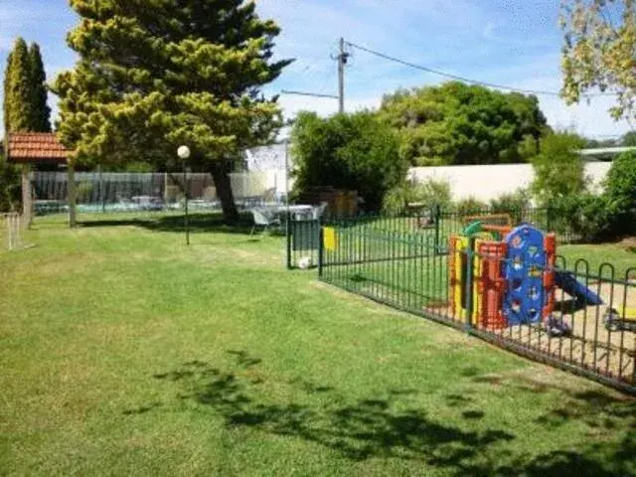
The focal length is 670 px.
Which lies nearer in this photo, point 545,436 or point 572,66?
point 545,436

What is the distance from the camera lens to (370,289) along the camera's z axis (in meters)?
10.2

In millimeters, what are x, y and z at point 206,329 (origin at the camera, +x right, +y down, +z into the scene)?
(-1342, 1091, 7988)

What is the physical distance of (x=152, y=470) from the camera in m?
4.27

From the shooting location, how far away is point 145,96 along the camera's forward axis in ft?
67.0

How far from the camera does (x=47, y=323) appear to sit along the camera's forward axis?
8.28m

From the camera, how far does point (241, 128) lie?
20453mm

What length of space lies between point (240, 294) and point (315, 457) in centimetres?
578

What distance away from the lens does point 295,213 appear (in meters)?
20.4

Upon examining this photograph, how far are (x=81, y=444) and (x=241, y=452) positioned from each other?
115cm

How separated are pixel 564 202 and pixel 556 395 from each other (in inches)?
505

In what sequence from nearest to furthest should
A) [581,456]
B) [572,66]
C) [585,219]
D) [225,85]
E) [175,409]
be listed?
[581,456] < [175,409] < [572,66] < [585,219] < [225,85]

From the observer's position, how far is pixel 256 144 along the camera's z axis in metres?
21.7

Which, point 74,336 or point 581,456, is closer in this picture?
point 581,456

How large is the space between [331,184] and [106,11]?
10.2 m

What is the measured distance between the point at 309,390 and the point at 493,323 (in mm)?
2917

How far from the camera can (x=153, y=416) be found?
516cm

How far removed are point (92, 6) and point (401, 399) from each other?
778 inches

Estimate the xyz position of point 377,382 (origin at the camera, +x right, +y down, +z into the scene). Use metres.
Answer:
(0.53, 1.28, 5.95)

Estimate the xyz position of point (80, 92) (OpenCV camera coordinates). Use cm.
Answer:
(-767, -471, 2153)

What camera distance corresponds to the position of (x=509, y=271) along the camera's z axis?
7.77 metres

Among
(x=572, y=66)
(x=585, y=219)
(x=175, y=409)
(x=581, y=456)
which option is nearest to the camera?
(x=581, y=456)

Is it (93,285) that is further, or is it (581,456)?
(93,285)
